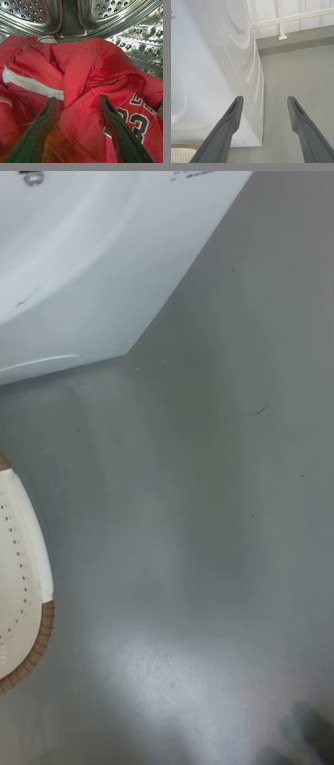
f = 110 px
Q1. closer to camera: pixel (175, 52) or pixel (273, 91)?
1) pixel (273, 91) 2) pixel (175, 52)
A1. 2)

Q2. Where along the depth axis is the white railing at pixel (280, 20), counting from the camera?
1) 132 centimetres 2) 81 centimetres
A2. 2)

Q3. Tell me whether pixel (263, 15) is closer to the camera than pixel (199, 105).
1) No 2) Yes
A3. 1)

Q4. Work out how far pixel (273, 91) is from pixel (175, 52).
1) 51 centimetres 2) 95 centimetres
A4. 1)

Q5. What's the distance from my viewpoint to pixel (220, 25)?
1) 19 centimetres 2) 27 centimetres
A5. 1)

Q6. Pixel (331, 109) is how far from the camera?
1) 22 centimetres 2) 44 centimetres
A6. 2)

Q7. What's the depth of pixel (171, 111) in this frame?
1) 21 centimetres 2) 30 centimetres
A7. 2)

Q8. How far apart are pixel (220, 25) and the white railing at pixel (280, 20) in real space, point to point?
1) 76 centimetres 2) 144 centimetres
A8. 1)

